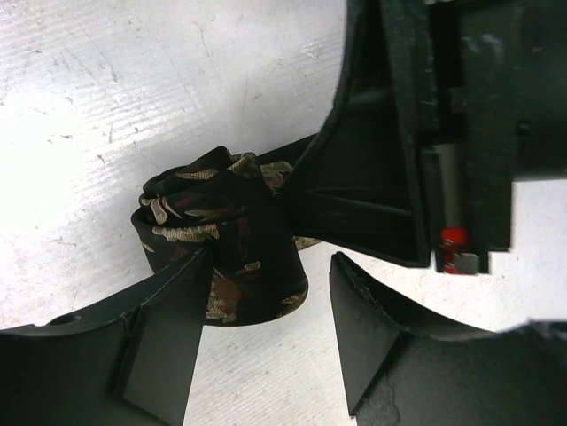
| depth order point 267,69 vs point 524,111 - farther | Point 267,69 |
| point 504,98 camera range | 7.7 centimeters |
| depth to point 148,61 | 17.8 centimeters |
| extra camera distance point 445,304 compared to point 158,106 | 9.5 centimeters |
